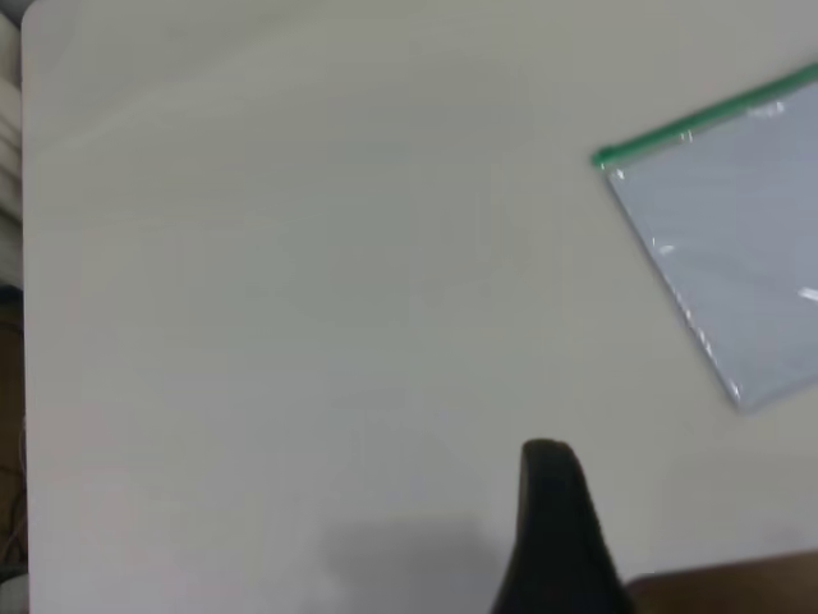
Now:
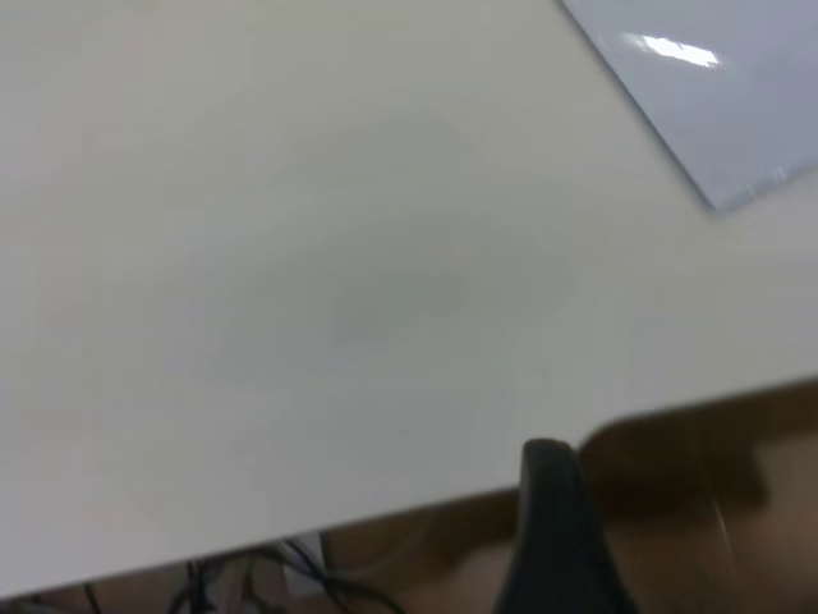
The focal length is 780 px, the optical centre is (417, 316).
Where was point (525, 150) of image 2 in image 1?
[579, 337]
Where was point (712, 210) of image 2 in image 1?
[735, 406]
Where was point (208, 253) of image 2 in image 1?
[312, 413]
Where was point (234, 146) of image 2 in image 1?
[334, 317]
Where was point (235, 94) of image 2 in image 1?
[336, 269]
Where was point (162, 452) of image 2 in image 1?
[273, 583]
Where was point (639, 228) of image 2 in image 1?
[672, 416]
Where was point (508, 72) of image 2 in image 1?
[568, 264]
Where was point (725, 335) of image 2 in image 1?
[736, 518]
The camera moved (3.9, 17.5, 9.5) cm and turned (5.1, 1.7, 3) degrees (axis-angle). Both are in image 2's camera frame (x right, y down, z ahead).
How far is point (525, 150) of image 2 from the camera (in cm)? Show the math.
Same point in image 1: (579, 337)
Lens distortion: small
Without the rotation = (579, 337) rotated by (-5.1, -1.7, -3) degrees = (559, 399)
Shift in y = 399 − 150 = 249 px
Pixels from centre = 399 − 316 = 83 px
Depth = (focal length × move down − pixels from centre × move ahead) / shift = (780 × 17.5 − 83 × 9.5) / 249 = (13650 − 788.5) / 249 = 12861.5 / 249 = 51.7 cm
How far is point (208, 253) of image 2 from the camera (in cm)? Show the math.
Same point in image 1: (312, 413)
Lens distortion: small
Without the rotation = (312, 413) rotated by (-5.1, -1.7, -3) degrees = (294, 491)
Shift in y = 491 − 253 = 238 px
Pixels from centre = 491 − 316 = 175 px
Depth = (focal length × move down − pixels from centre × move ahead) / shift = (780 × 17.5 − 175 × 9.5) / 238 = (13650 − 1662.5) / 238 = 11987.5 / 238 = 50.4 cm
